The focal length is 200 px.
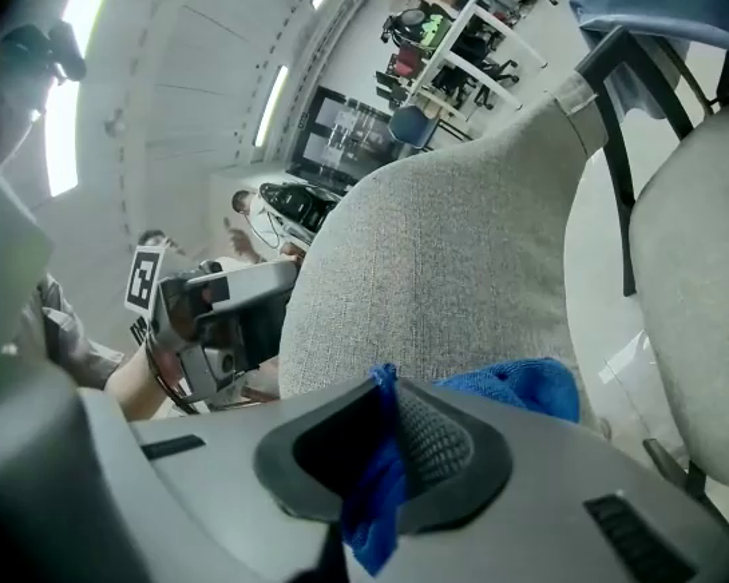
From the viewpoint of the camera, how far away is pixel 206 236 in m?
2.759

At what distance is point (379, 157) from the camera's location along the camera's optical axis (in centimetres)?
406.8

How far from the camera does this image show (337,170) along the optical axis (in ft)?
14.213

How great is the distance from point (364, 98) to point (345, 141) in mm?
1013

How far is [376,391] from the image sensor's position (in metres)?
0.093

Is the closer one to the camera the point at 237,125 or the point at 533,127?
the point at 533,127

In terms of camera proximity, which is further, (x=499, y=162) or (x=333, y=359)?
(x=499, y=162)

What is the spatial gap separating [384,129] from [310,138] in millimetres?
1662

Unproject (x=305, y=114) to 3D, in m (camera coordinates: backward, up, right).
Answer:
(-3.404, 3.722, -1.354)

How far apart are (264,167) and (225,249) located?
1618 millimetres

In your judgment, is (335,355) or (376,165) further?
(376,165)

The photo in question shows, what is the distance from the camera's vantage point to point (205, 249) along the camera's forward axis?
9.505 feet

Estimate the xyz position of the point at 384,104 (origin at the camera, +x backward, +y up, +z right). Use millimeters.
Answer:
(-3260, 3878, 315)

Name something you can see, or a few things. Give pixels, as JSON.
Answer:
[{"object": "cloth", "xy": [523, 389]}]

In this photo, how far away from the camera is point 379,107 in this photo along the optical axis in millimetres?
3312

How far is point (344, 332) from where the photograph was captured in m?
0.136

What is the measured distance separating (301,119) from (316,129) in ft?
1.319

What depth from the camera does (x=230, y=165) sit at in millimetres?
2610
